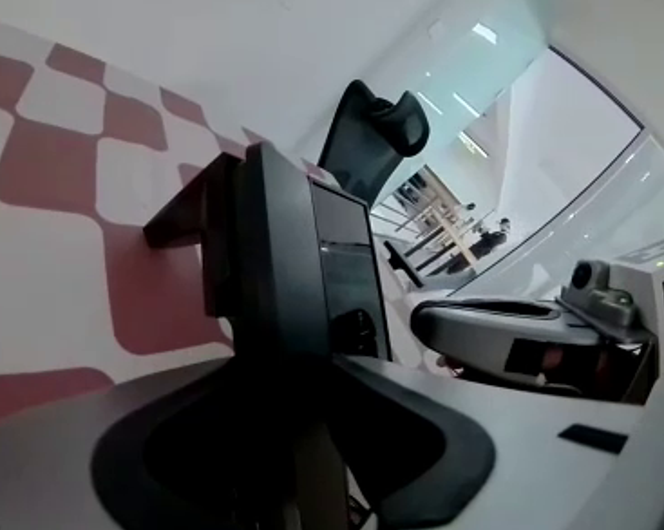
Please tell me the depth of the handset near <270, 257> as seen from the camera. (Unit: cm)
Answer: 9.3
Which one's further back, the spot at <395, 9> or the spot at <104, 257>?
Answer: spot at <395, 9>
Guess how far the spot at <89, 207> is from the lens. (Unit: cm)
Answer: 12.8
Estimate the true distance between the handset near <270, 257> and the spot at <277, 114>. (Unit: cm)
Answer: 113.2
